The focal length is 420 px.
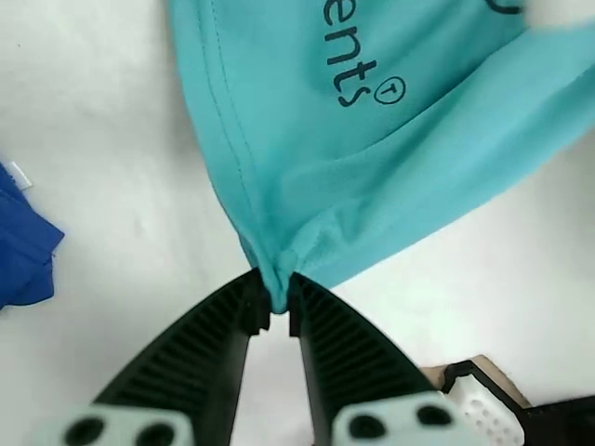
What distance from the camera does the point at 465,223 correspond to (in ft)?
0.70

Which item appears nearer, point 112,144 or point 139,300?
point 112,144

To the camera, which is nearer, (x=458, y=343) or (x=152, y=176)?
(x=152, y=176)

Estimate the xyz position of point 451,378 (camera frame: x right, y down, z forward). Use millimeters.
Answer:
(93, 94, 254)

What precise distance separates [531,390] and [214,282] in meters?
0.21

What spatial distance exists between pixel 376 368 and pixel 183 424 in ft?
0.13

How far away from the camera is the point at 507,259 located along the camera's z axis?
22.3 cm

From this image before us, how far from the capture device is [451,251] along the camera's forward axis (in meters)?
0.22

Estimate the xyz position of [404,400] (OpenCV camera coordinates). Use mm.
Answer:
(20, 33, 79)

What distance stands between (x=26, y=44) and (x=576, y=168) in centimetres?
25.5

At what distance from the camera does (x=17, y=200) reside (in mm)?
196

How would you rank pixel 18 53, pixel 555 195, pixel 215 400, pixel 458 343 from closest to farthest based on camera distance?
pixel 215 400
pixel 18 53
pixel 555 195
pixel 458 343

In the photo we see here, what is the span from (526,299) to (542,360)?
48 millimetres

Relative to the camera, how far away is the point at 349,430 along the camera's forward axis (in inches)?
2.86

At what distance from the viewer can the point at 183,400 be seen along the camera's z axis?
8.3cm

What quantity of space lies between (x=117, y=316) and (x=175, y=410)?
17.3 cm

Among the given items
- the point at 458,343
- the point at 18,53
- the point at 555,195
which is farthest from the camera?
the point at 458,343

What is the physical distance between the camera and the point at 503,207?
0.21m

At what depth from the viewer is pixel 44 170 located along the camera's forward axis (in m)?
0.20

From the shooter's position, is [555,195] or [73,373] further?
[73,373]

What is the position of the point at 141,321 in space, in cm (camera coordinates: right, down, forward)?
(-8.7, 5.6, 23.6)

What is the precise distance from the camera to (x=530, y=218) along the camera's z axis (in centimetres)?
21.4
